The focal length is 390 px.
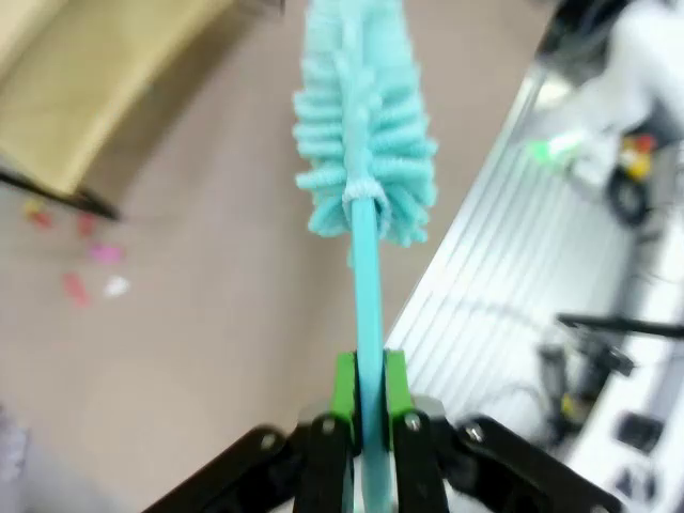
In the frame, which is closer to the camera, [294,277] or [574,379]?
[294,277]

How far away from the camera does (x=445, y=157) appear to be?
541mm

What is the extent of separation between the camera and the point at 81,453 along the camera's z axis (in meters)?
0.441

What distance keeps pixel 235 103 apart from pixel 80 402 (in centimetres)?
48.5

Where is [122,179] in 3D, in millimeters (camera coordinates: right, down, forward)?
(-307, -117, 465)

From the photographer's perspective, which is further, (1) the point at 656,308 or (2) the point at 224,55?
(1) the point at 656,308

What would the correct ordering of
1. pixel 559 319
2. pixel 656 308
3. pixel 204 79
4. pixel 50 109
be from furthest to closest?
pixel 656 308 → pixel 559 319 → pixel 204 79 → pixel 50 109

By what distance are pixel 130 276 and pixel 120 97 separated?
24.1cm

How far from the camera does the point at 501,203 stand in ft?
2.320

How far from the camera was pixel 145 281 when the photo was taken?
467 mm

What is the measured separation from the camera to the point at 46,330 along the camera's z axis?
438 millimetres

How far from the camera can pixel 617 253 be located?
75.5 centimetres

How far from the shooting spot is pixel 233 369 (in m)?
0.484

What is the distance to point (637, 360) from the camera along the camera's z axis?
63.0 centimetres

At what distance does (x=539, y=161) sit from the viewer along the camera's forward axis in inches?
28.47

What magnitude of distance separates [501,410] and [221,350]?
54.3 centimetres

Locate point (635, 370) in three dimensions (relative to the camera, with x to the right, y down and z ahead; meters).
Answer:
(0.603, 0.221, 0.627)

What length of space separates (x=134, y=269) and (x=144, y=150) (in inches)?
6.50

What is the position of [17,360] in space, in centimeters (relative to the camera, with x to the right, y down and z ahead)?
(-50.2, 14.8, 42.7)

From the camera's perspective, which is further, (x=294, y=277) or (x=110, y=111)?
(x=294, y=277)

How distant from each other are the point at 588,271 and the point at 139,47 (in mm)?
889

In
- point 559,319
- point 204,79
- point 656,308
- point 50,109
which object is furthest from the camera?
point 656,308

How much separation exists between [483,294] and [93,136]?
658 mm
